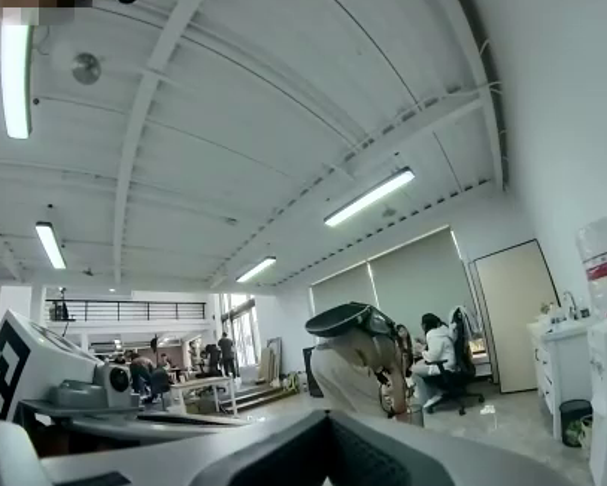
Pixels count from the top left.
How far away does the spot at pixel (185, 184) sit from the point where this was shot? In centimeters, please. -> Maybe 241.6cm.
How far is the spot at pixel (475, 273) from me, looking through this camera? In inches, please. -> 109.1in from the camera.
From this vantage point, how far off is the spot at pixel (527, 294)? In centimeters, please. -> 198.0cm or so.
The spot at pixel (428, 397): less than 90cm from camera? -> no
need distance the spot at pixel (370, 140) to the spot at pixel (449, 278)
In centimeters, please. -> 258.4cm
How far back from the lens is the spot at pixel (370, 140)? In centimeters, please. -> Maybe 231.8cm.
